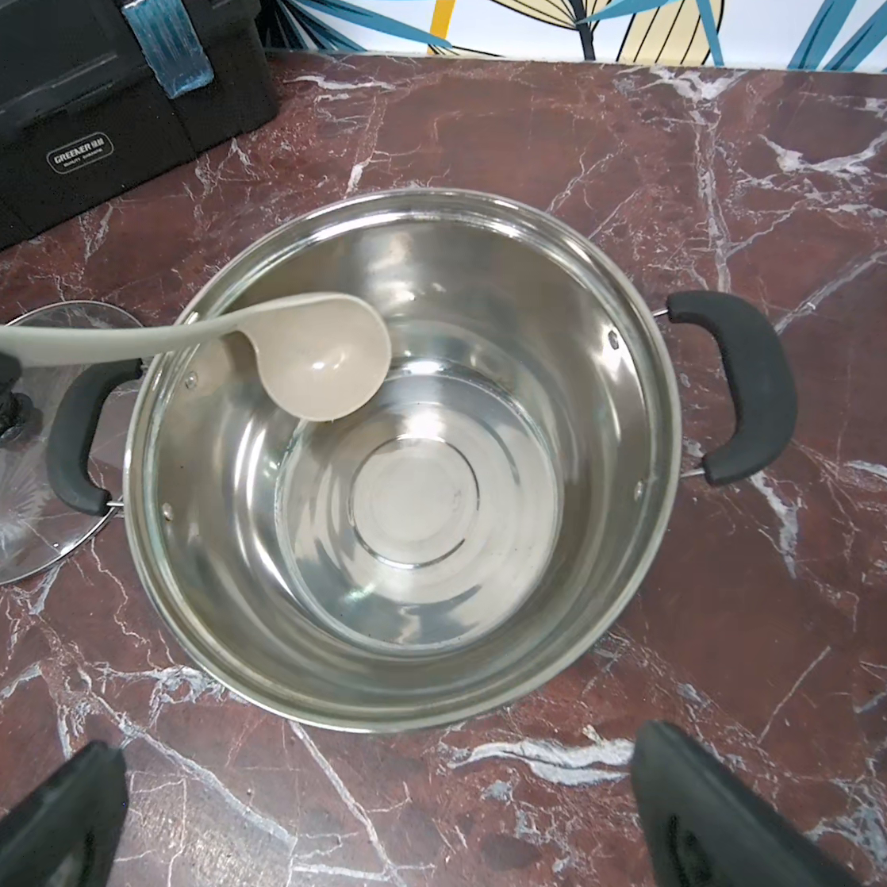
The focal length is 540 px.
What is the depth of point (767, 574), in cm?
29.6
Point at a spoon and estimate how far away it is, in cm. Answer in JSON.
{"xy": [317, 339], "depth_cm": 33.8}
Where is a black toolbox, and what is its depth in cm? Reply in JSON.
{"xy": [42, 120], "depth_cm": 47.0}
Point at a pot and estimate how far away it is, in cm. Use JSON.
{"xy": [385, 563], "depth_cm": 34.3}
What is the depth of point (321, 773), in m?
0.303
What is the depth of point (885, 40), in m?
0.424
